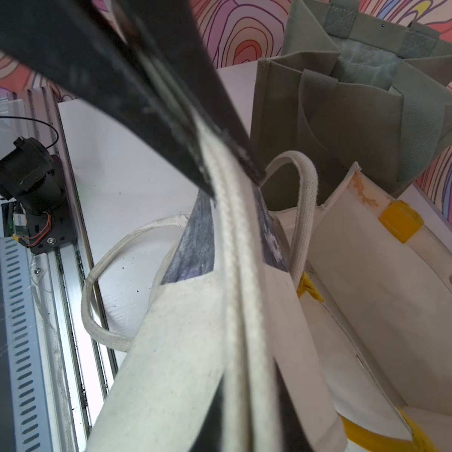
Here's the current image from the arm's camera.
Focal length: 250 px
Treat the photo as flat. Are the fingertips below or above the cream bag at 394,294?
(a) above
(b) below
b
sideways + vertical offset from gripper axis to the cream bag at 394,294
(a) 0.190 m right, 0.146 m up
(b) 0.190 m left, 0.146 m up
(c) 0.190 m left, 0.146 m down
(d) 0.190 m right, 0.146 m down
d
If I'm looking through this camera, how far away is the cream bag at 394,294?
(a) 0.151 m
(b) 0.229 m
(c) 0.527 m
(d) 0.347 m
d
